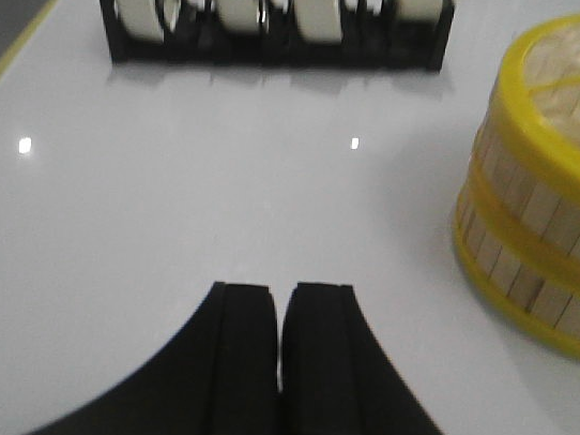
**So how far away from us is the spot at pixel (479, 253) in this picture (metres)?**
0.403

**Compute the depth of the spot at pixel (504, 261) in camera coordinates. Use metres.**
0.379

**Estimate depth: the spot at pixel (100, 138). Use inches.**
21.5

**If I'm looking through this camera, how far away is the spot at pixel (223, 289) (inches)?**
4.4

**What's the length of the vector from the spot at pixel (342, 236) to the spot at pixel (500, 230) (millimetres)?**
130

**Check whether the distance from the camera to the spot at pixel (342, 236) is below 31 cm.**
No

